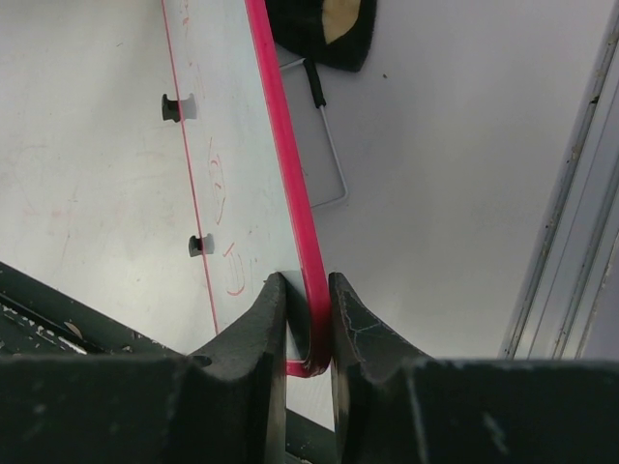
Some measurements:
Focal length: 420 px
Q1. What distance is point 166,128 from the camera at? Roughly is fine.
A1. Roughly 473 mm.

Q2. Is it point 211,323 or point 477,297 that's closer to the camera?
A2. point 477,297

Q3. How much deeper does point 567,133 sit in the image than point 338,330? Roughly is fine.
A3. It's 246 mm farther away.

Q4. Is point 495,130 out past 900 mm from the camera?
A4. no

